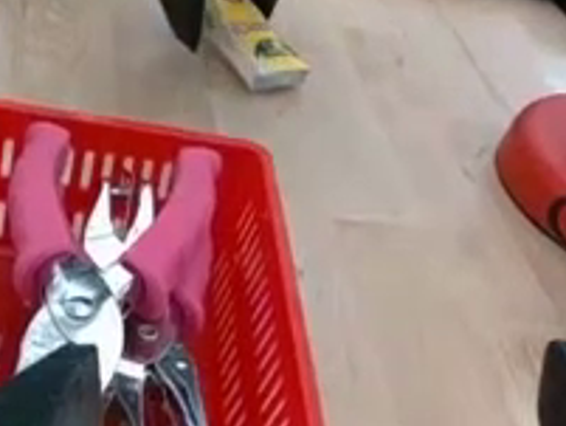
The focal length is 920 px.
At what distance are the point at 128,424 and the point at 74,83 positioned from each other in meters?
0.25

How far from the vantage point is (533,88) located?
22.73 inches

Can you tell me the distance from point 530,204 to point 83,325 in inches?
11.23

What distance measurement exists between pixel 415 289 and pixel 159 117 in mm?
147

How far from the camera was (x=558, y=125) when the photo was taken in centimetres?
48.3

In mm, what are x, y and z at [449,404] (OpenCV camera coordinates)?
(61, 71, 339)

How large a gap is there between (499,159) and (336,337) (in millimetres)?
179

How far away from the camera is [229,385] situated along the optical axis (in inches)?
11.45

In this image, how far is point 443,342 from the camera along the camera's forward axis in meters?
0.36

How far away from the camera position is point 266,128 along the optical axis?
45.3 centimetres

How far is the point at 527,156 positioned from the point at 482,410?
16.5cm

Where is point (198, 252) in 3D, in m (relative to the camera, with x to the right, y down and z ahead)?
(-0.026, 0.012, 0.273)

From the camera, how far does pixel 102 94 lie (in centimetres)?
43.5

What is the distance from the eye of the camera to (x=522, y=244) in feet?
1.43

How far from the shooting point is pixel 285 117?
469mm

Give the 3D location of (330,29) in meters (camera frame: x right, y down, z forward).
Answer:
(0.028, -0.112, 0.562)

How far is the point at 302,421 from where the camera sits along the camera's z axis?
0.778 ft

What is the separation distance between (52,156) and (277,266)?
78 mm
